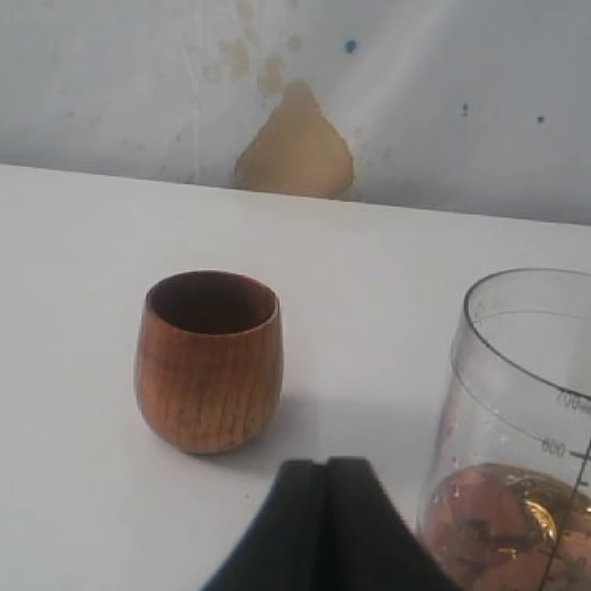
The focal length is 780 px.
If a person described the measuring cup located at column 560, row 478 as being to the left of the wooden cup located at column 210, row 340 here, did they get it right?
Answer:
no
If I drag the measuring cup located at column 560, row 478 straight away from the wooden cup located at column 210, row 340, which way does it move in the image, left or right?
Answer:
right
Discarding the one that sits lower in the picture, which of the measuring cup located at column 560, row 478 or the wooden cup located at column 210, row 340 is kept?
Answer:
the wooden cup
